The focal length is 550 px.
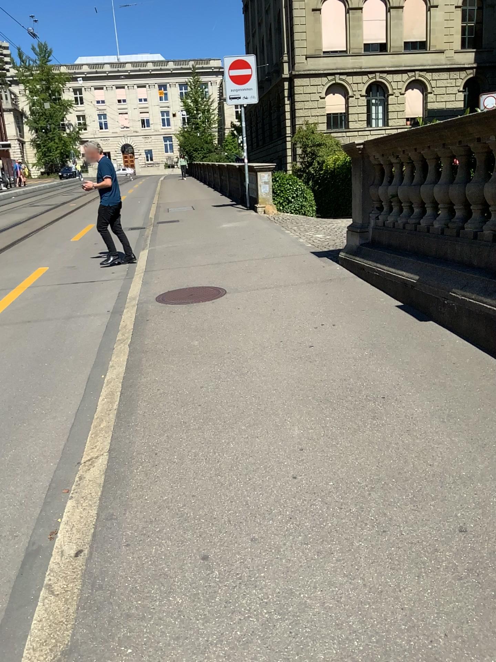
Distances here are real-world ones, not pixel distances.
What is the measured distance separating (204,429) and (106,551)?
0.93 m

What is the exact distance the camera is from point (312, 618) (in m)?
1.67

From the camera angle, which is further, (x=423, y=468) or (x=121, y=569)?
(x=423, y=468)

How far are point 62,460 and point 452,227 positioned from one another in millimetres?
3324

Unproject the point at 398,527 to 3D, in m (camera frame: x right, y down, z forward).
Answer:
(0.55, 0.73, 2.02)

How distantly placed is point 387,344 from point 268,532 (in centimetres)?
209

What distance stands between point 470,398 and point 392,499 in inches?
40.2

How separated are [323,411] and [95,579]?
1464 millimetres

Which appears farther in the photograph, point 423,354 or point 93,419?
point 423,354

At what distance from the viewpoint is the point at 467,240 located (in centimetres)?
413

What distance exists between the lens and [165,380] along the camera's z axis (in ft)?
11.6

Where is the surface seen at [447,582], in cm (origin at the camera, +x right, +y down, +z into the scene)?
(63, 81, 176)

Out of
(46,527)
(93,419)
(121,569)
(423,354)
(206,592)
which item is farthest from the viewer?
(423,354)

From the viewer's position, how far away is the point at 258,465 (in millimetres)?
2506

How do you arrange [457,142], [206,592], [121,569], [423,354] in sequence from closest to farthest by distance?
[206,592], [121,569], [423,354], [457,142]

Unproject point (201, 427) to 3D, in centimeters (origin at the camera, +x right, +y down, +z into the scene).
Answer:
(-25, 52, 290)

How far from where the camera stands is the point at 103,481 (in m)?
2.51

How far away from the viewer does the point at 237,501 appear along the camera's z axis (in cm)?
226

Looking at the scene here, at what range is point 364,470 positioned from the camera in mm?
2393

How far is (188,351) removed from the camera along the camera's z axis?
3986 millimetres

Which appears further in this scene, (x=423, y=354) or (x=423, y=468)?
(x=423, y=354)

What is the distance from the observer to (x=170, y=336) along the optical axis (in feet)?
14.2

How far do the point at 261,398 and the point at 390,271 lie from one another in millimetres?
2299
